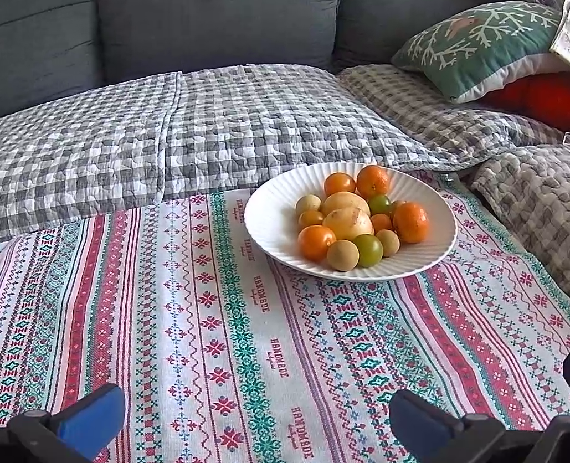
The distance from the camera to the white plate located at column 270, row 231 is 408 mm.
The camera depth at the striped patterned cloth located at column 248, row 360 is 313 mm.
The depth of the fruit located at column 353, row 226 is 375 mm.
Seen from the camera, the surface at column 10, row 202 lies at a depth of 464 mm.
Relative to the camera, the surface at column 15, row 248 sits at a depth of 434 mm.
The surface at column 5, row 230 has a depth from the camera of 460 mm.
The segment joining the striped patterned cloth located at column 248, row 360 and the surface at column 15, row 248 has a length of 338 mm.
